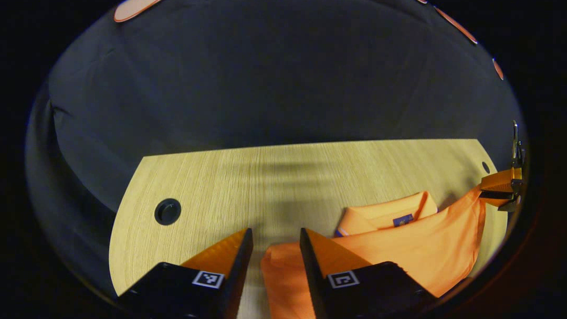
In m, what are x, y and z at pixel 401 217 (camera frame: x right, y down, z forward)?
(0.193, 0.105, 0.207)

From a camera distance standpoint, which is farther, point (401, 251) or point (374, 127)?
point (374, 127)

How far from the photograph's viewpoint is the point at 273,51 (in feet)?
0.60

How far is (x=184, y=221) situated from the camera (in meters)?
0.22

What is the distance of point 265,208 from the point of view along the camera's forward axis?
0.24 metres

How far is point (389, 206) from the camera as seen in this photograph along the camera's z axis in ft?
0.74

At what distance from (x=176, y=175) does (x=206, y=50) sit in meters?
0.28

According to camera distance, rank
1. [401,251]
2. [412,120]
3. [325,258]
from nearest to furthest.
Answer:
1. [325,258]
2. [401,251]
3. [412,120]

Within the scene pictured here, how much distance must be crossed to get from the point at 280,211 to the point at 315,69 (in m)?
0.24

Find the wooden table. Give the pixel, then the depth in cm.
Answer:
(233, 189), 27.2 cm

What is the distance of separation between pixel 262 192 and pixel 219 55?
248 millimetres

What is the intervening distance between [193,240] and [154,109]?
0.29 metres

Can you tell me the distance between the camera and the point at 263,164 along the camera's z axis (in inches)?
12.27

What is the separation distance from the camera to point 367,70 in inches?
7.84

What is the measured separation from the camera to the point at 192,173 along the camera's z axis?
30.2 cm

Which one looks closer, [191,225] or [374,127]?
[191,225]

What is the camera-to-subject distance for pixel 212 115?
27.9 centimetres

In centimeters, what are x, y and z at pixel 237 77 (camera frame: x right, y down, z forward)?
(-6.8, -13.9, 21.7)
